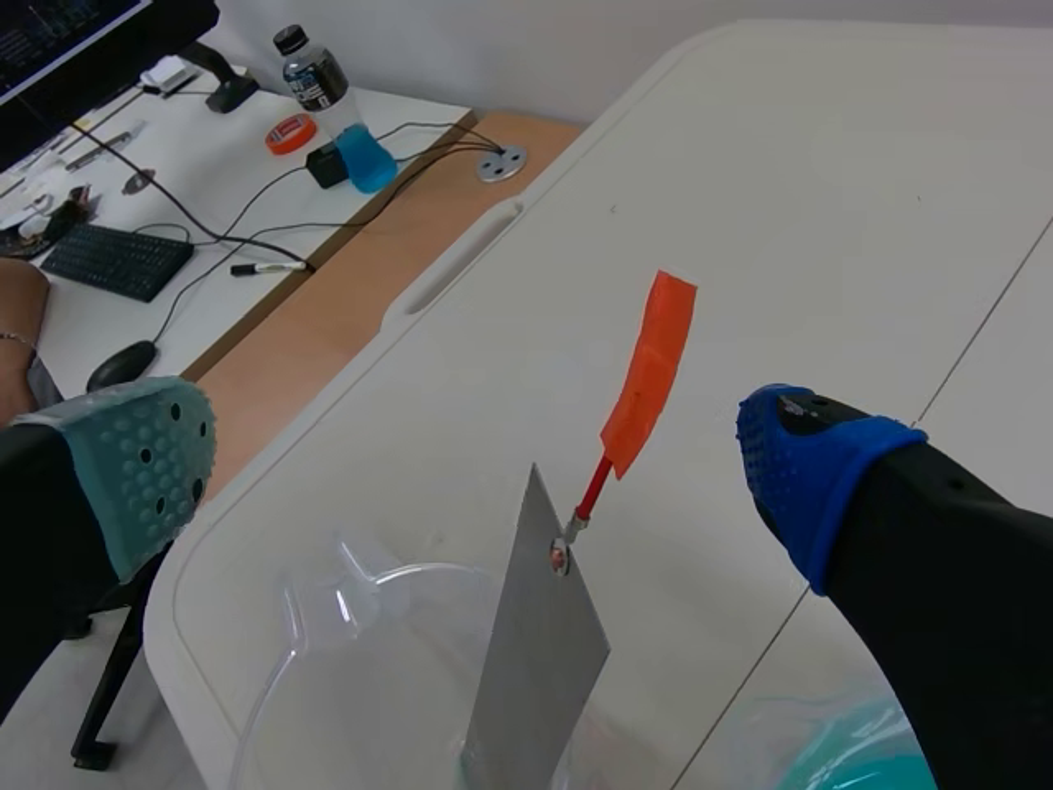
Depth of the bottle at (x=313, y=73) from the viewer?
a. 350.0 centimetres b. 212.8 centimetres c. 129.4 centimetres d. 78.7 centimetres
d
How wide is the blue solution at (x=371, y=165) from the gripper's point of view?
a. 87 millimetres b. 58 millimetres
b
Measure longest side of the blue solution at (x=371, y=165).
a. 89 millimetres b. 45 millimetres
a
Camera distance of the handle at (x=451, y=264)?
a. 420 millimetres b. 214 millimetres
a
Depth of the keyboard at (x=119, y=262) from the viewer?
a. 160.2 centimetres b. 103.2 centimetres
b
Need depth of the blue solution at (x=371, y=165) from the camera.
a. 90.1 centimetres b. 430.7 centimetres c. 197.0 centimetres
a
